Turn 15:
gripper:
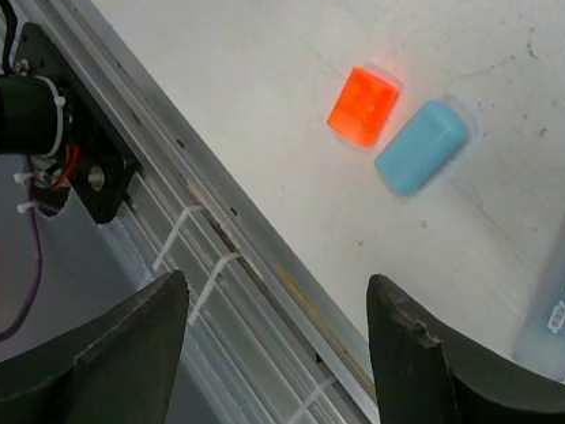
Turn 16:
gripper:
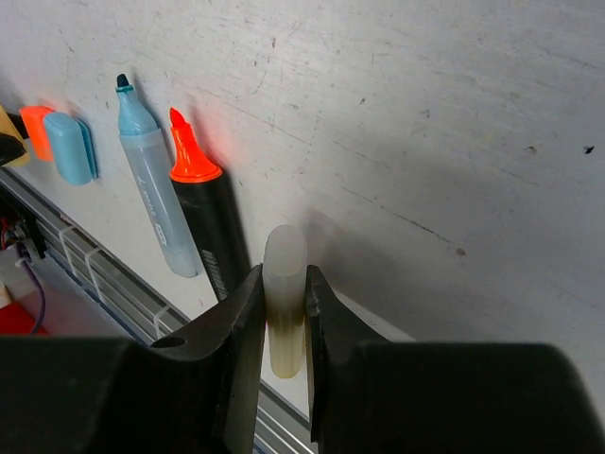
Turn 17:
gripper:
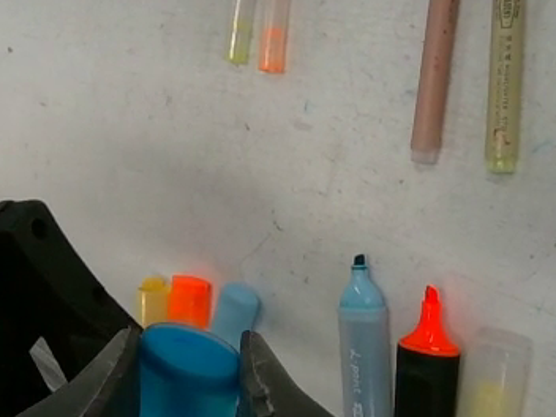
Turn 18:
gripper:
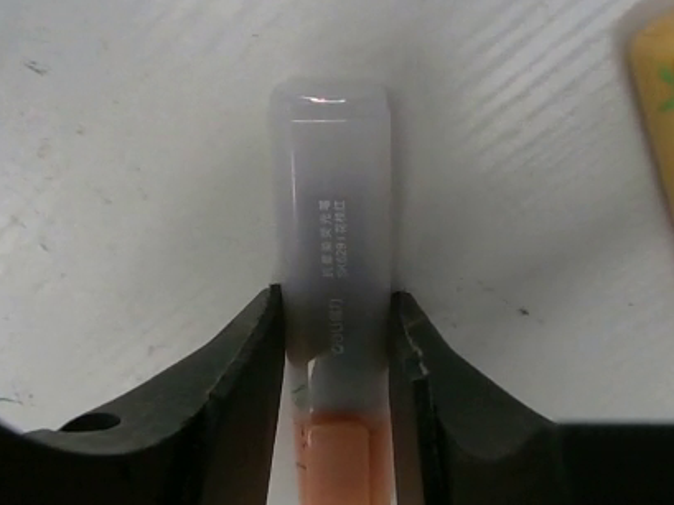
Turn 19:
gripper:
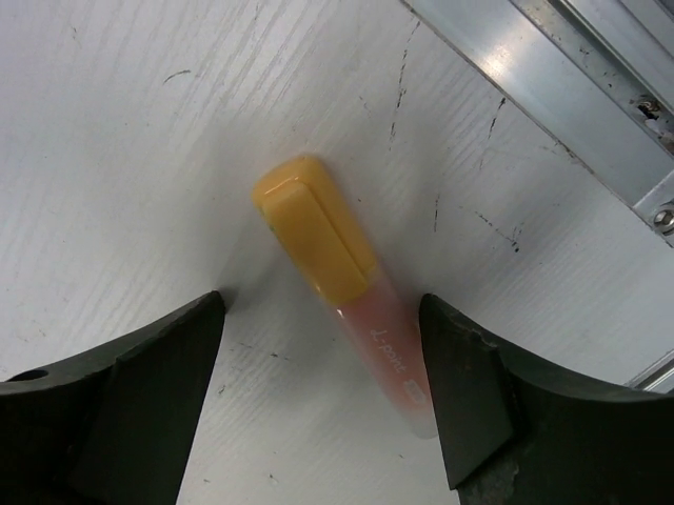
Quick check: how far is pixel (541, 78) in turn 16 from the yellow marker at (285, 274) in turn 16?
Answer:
0.087 m
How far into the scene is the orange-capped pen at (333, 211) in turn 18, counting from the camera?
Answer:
0.132 m
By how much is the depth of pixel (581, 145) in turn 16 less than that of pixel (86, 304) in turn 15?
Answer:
0.389 m
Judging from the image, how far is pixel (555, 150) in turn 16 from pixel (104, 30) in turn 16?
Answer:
0.181 m
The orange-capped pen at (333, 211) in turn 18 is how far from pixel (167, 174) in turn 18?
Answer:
0.037 m
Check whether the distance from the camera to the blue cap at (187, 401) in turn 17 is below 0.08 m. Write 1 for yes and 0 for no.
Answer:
0
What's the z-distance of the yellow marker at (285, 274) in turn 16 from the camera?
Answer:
0.125 m
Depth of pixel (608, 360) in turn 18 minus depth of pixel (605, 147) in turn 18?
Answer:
0.024 m
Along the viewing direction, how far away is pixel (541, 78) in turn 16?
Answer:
0.078 m
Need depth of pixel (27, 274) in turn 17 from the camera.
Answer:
0.201 m
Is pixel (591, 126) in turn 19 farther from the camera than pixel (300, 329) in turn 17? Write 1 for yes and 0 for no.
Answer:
0
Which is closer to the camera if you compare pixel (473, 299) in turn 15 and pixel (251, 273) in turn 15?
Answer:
pixel (473, 299) in turn 15
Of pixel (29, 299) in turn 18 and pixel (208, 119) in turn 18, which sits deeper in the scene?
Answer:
pixel (29, 299) in turn 18
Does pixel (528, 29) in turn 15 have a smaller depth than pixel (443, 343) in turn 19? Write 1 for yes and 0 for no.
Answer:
0
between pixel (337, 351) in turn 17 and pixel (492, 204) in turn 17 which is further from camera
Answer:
pixel (337, 351) in turn 17
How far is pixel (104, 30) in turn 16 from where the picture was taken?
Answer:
0.163 m
